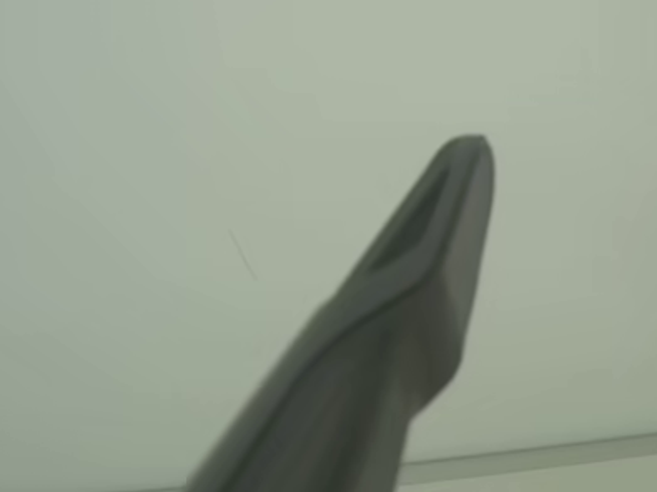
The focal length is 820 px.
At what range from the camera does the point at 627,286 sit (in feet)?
2.778

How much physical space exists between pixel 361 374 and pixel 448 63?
2.270 feet

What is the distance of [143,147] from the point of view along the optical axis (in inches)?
33.18

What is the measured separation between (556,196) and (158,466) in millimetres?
573

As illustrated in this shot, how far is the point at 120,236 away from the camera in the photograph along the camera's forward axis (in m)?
0.905

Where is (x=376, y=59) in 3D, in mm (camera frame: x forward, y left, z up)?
(757, -41, 166)

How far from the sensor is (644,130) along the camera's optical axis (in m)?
0.742

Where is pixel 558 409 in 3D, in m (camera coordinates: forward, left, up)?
(0.962, -0.261, -0.196)

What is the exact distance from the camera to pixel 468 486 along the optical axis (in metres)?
1.047

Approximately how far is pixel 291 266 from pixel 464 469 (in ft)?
1.153

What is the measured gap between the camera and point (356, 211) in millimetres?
846

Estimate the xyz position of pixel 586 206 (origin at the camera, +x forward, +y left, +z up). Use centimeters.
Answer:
(80.2, -24.9, 3.8)

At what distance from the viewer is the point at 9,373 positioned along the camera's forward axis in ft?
3.384

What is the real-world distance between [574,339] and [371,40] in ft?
1.301

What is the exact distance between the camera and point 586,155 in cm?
77.0

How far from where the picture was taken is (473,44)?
732 millimetres

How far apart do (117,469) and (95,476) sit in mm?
28
